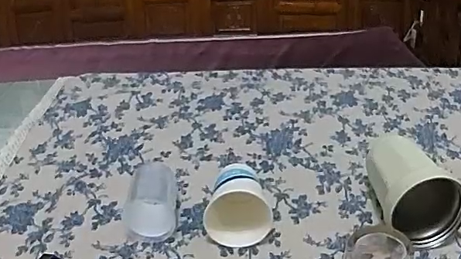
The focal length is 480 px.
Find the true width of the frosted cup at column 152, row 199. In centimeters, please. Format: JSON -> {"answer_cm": 5.6}
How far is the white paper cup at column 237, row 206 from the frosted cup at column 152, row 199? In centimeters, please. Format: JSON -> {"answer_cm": 9.3}
